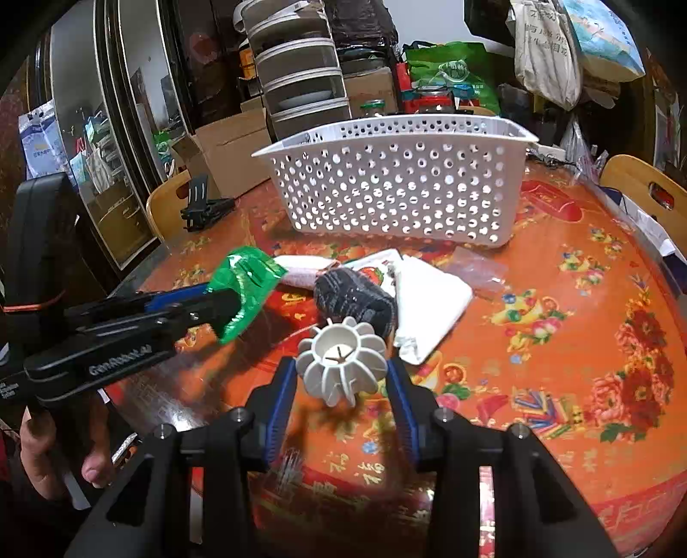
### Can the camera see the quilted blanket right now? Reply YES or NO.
NO

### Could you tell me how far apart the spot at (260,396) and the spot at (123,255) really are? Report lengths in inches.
46.2 inches

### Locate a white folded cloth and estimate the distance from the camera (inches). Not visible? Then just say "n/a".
(429,304), 7.0 inches

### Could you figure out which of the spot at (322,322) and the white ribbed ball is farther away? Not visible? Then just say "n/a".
The spot at (322,322)

